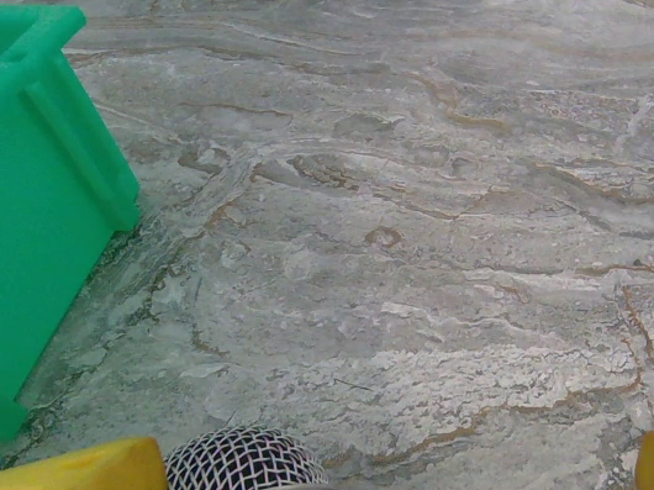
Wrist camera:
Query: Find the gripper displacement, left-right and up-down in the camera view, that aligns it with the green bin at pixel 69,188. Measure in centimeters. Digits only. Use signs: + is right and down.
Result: (-11.8, -2.7)
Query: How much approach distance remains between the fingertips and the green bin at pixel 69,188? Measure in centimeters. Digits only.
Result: 10.0
